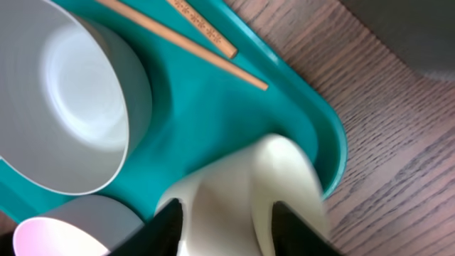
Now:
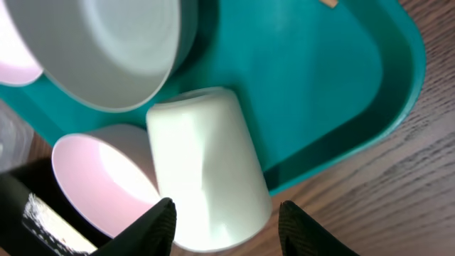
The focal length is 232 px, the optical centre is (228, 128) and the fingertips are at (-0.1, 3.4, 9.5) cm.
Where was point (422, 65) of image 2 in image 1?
[343, 135]
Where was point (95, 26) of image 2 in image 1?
[60, 110]
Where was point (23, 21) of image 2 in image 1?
out of view
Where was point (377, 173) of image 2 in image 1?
[333, 224]
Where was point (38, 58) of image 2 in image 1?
out of view
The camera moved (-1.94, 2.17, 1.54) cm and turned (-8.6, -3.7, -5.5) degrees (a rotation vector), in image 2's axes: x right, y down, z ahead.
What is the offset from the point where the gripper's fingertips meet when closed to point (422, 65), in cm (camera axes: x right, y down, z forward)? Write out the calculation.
Match in image 1: (343, 135)
Lens distortion: small
Corrected for the turn = (343, 135) rotated by (8.6, 3.7, 5.5) degrees = (363, 112)
Parallax in x = 363 - 422 = -59 px
Pixels from centre = 363 - 228 = 135 px
Depth = (focal length × move right - pixels from centre × move ahead) / parallax = (232 × (-1.94) - 135 × 1.54) / (-59) = (-450.08 - 207.9) / (-59) = -657.98 / (-59) = 11.2 cm
Right of the camera = (x - centre x) × depth / focal length = (422 - 228) × 11.2 / 232 = 9.4 cm
Down from the camera = (y - centre y) × depth / focal length = (65 - 128) × 11.2 / 232 = -3.0 cm
Offset = (right, down, depth) - fingertips = (9.4, -3.0, 11.2) - (-0.1, 3.4, 9.5) = (9.5, -6.4, 1.7) cm
Is that point where the fingertips would close? no
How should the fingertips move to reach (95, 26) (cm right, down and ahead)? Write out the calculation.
Match in image 1: (60, 110)
Lens distortion: small
Corrected for the turn = (60, 110) rotated by (8.6, 3.7, 5.5) degrees = (82, 61)
Parallax in y = 61 - 26 = 35 px
Pixels from centre = 61 - 128 = -67 px
Depth = (focal length × move down - pixels from centre × move ahead) / parallax = (232 × 2.17 - (-67) × 1.54) / 35 = (503.44 - (-103.18)) / 35 = 606.62 / 35 = 17.3 cm
Right of the camera = (x - centre x) × depth / focal length = (95 - 228) × 17.3 / 232 = -9.9 cm
Down from the camera = (y - centre y) × depth / focal length = (26 - 128) × 17.3 / 232 = -7.6 cm
Offset = (right, down, depth) - fingertips = (-9.9, -7.6, 17.3) - (-0.1, 3.4, 9.5) = (-9.8, -11.0, 7.8) cm
Is that point where the fingertips would close? no
